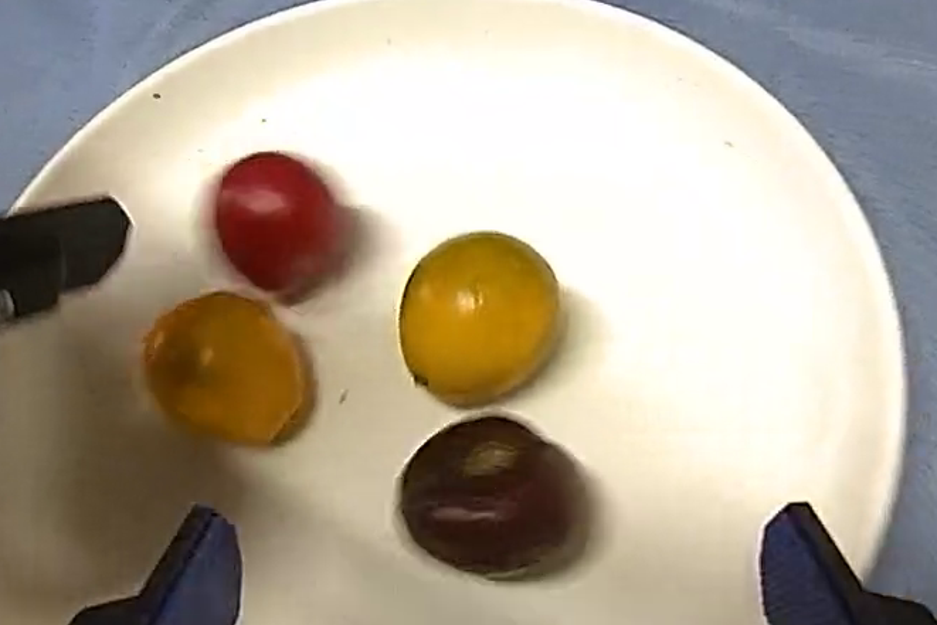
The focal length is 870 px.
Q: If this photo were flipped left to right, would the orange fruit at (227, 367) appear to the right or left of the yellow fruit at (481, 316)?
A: right
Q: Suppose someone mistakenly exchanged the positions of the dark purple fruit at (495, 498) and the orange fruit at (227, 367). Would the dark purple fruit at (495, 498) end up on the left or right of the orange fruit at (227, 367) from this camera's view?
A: left
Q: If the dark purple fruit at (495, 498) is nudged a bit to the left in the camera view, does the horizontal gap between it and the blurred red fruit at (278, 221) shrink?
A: yes
